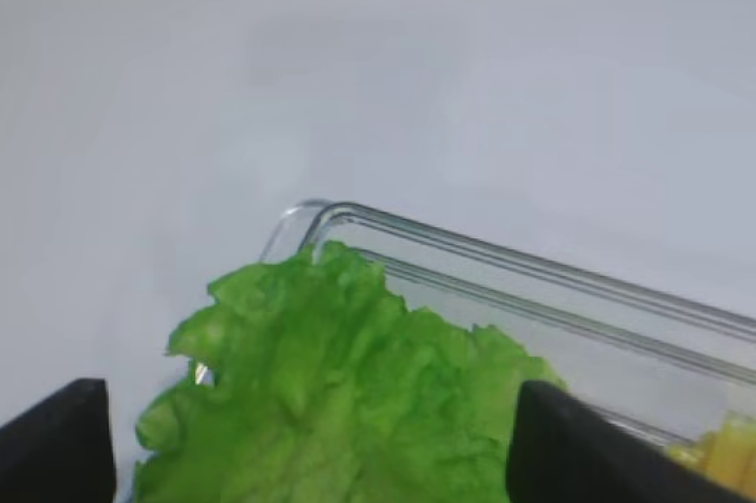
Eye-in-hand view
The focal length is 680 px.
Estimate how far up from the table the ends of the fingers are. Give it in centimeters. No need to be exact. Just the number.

10

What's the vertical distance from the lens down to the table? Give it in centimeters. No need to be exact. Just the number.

22

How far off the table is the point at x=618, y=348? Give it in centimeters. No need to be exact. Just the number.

3

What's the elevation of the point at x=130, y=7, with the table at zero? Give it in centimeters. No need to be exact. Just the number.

0

